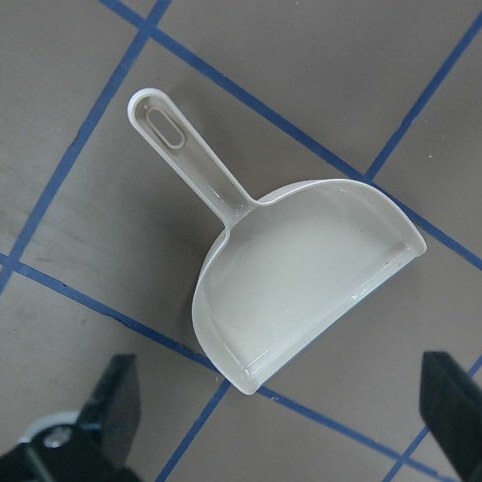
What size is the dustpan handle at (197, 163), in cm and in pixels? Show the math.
Actual size ≈ 14.0 cm
Endpoints: (134, 93), (244, 215)
Apparent size = √((244 - 134)² + (215 - 93)²) = 164 px
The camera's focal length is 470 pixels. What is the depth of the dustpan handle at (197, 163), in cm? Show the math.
Distance from the camera = focal length · actual size / apparent size = 470 · 14.0 / 164 = 40.1 cm
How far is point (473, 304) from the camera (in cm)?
49.4
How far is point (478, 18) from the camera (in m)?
0.412
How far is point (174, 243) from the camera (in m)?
0.428
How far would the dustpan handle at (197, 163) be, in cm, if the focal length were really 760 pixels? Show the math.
Distance from the camera = focal length · actual size / apparent size = 760 · 14.0 / 164 = 64.9 cm
